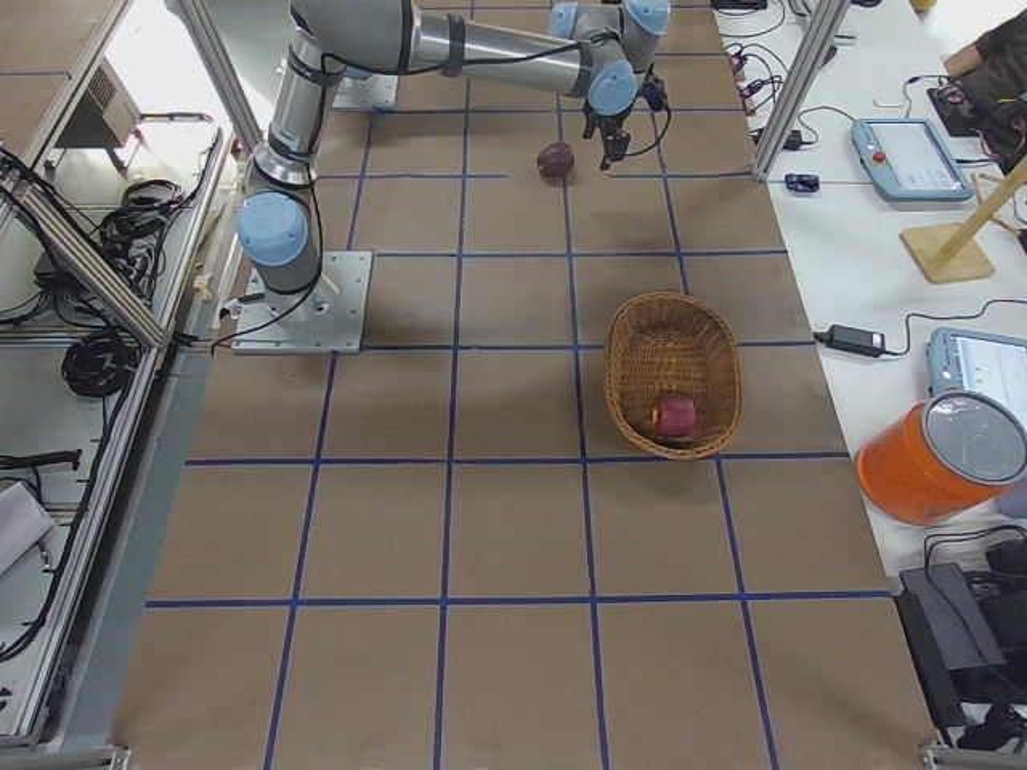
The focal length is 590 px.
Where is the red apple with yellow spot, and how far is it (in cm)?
(673, 417), 100.8 cm
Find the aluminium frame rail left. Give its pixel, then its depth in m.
(55, 230), 1.530 m
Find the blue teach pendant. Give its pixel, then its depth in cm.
(907, 159), 151.6 cm
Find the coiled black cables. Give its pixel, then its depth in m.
(97, 363), 1.990 m
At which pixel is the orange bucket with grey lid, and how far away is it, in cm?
(944, 456), 91.7 cm
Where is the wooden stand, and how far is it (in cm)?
(944, 252), 137.1 cm
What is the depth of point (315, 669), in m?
0.90
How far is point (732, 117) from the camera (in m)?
1.51
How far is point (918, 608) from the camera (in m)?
0.93
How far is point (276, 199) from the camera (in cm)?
104.6
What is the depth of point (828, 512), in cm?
100.7
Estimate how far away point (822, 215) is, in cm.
145.1
